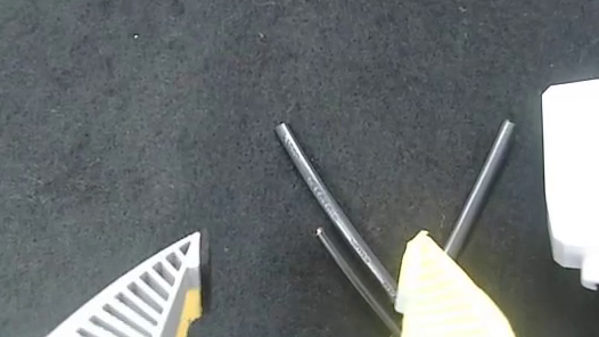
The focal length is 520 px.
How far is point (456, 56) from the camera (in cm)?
17.8
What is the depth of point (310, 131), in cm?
17.5
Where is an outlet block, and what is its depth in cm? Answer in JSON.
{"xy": [576, 177], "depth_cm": 13.9}
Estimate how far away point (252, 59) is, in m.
0.182
